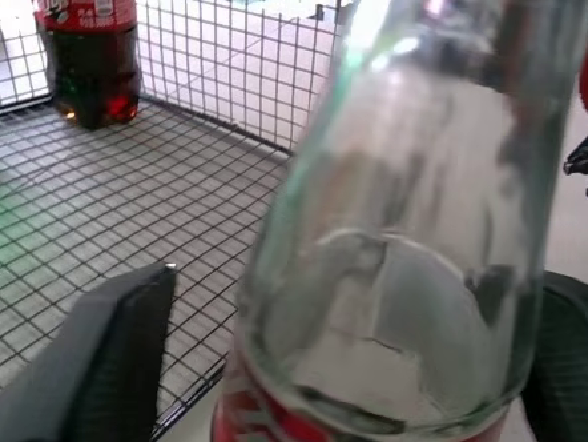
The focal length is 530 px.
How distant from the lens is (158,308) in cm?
8.6

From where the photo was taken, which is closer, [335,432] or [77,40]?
[335,432]

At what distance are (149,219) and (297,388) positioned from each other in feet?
0.714

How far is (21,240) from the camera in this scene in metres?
0.251

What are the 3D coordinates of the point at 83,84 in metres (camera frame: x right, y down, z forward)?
(-0.131, -0.085, 0.327)

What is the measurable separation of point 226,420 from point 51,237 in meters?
0.202

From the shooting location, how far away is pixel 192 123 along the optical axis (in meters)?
0.370

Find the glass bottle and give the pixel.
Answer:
(394, 257)

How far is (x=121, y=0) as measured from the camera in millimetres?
310

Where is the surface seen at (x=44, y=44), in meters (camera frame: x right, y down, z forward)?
(-0.151, -0.107, 0.319)

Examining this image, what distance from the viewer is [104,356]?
0.222ft

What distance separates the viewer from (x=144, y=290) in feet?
0.269

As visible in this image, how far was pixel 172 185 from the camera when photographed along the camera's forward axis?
0.305 metres

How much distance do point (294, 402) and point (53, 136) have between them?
316 mm

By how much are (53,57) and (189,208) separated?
0.431 feet

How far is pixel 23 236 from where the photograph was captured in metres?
0.254

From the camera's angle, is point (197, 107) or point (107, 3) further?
point (197, 107)

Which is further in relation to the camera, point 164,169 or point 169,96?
point 169,96
